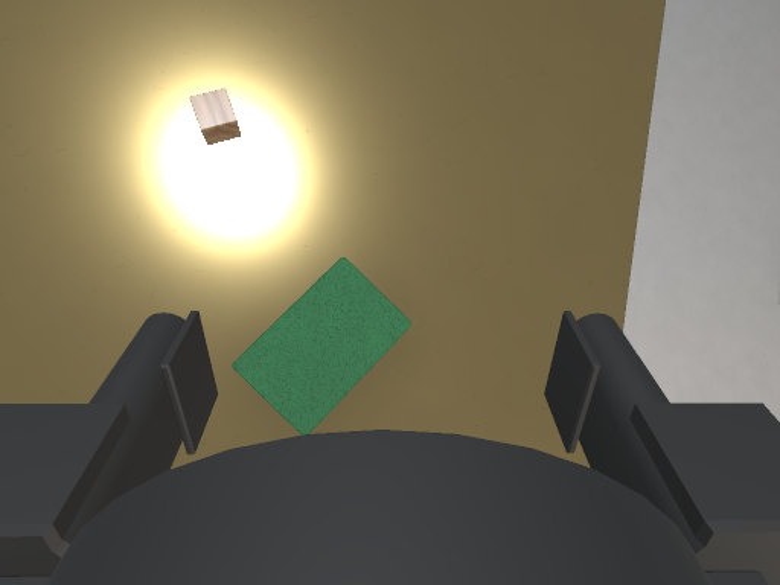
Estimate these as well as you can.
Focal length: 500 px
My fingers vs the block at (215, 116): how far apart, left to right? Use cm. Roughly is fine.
I'd say 13 centimeters left.
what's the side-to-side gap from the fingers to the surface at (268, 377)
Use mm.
Probably 82 millimeters left.
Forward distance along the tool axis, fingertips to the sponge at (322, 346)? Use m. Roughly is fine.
Around 0.20 meters to go.
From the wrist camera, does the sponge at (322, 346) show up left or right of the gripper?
I'd say left.
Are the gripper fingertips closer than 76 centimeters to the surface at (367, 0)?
yes
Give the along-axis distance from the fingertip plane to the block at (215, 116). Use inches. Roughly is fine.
12 inches or so.
